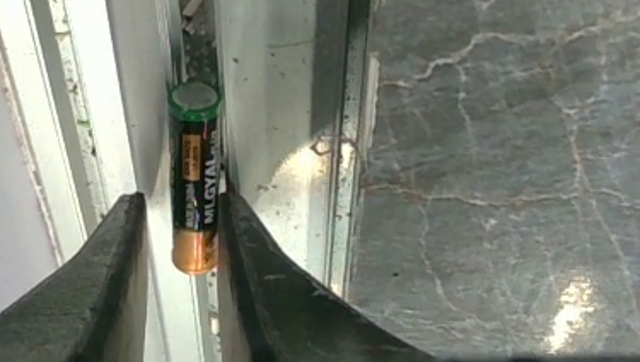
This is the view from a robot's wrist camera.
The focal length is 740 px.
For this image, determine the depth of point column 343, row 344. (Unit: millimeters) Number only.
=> 78
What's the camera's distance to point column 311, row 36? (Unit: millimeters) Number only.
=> 104
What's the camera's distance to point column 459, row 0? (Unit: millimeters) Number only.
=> 94
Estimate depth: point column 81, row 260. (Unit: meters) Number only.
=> 0.102
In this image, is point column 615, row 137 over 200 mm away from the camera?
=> No.
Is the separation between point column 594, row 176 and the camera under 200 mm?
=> Yes.
